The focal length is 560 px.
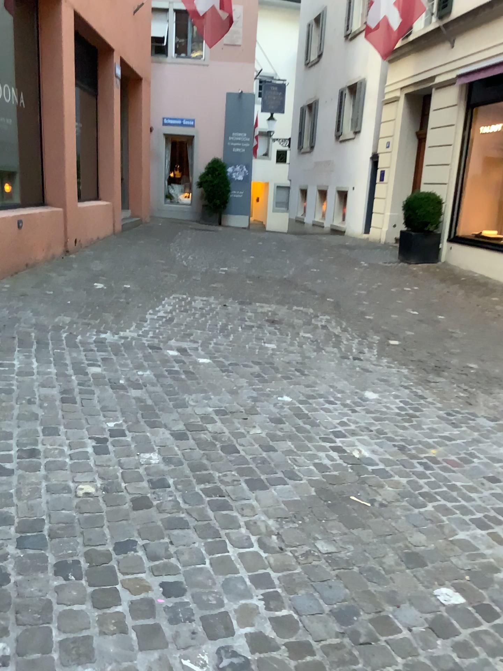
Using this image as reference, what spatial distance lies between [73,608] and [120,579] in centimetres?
18

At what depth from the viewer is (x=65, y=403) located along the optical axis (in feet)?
9.55

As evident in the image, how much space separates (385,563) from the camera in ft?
6.63

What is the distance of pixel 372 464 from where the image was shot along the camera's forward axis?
2812 mm

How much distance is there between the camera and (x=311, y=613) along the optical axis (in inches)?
67.5

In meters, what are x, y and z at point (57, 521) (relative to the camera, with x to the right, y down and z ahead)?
(-0.67, 0.67, 1.95)

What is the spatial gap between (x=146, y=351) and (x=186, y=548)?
2.22 metres

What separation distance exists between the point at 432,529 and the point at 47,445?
1.68m

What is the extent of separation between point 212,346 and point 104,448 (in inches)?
76.2

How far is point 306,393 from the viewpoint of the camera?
3.67 metres

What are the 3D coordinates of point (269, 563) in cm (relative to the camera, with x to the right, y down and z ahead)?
(7, 81, 192)

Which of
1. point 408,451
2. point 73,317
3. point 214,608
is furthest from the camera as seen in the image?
point 73,317

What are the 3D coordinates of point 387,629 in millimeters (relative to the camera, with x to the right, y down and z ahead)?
(419, 918, 1704)

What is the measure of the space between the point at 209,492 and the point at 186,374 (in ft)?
4.67

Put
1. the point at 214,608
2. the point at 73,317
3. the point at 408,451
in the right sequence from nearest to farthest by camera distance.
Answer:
the point at 214,608
the point at 408,451
the point at 73,317

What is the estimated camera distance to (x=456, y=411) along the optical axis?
3.74 metres

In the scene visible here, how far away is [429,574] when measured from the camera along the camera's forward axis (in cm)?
200

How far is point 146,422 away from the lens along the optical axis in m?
2.86

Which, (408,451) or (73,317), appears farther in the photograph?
(73,317)

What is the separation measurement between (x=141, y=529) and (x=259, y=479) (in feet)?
2.15

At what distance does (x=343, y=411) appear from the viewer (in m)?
3.47

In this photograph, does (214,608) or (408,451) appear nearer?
(214,608)
